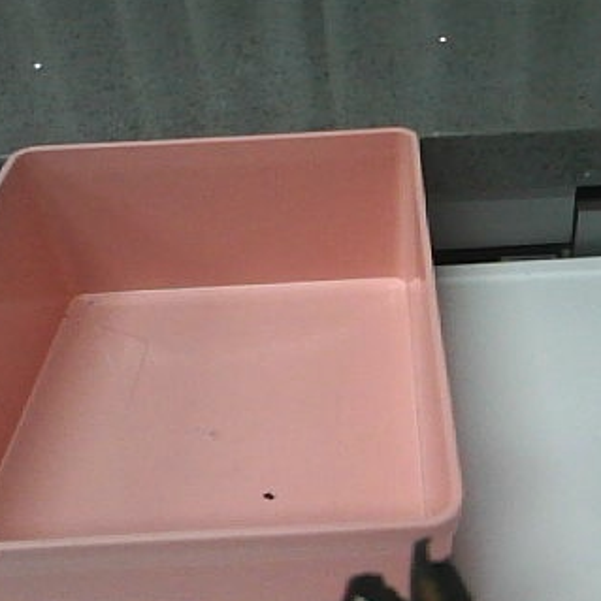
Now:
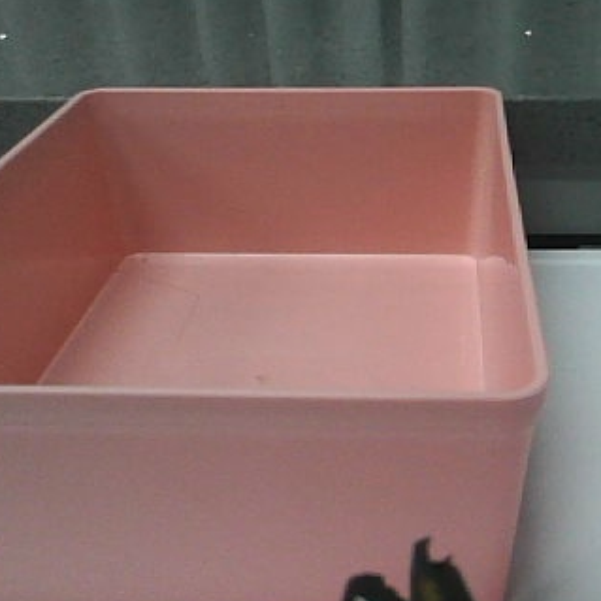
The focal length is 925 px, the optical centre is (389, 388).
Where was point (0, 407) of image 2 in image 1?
out of view
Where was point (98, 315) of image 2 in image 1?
[54, 370]
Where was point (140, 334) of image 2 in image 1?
[96, 389]
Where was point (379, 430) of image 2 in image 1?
[323, 553]
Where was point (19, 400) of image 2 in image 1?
[10, 553]
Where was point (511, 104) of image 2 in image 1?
[427, 140]
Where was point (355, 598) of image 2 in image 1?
on the gripper
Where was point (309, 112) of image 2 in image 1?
[238, 159]
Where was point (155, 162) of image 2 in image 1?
[93, 211]
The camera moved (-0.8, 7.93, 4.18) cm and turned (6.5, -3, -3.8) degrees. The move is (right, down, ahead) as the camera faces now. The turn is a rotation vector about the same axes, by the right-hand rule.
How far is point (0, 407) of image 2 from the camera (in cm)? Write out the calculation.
Same point in image 1: out of view, so can't triangulate
Depth ≈ 26.9 cm
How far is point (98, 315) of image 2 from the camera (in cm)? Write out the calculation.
Same point in image 1: (54, 370)
Lens distortion: small
With the camera's turn undone = (54, 370) rotated by (-6.5, 3, 3.8) degrees = (105, 454)
Disparity in y = 454 − 315 = 139 px
Pixels from centre = 454 − 388 = 66 px
Depth = (focal length × move down − pixels from centre × move ahead) / disparity = (925 × 7.93 − 66 × 4.18) / 139 = (7335.25 − 275.88) / 139 = 7059.37 / 139 = 50.8 cm
